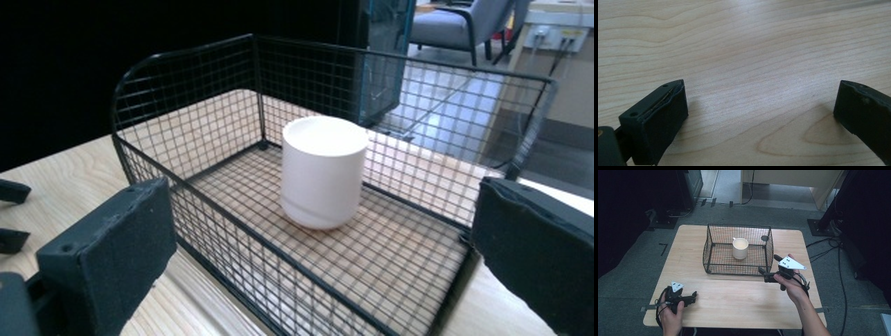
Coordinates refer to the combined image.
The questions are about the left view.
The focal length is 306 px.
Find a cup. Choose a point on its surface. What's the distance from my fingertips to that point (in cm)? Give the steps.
Where the fingertips would meet: at (320, 185), depth ≈ 11.2 cm
Cup: at (323, 171), depth ≈ 26.4 cm
Ahead = object depth - fingertip depth = 26.4 - 11.2 = 15.2 cm
Right of the fingertips ≈ 1.4 cm
Down from the fingertips ≈ -0.3 cm
Distance = sqrt(ahead^2 + right^2 + down^2) = sqrt(15.2^2 + 1.4^2 + (-0.3)^2) = 15.3 cm
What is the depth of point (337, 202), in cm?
28.4
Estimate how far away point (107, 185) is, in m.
0.40
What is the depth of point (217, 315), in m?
0.25
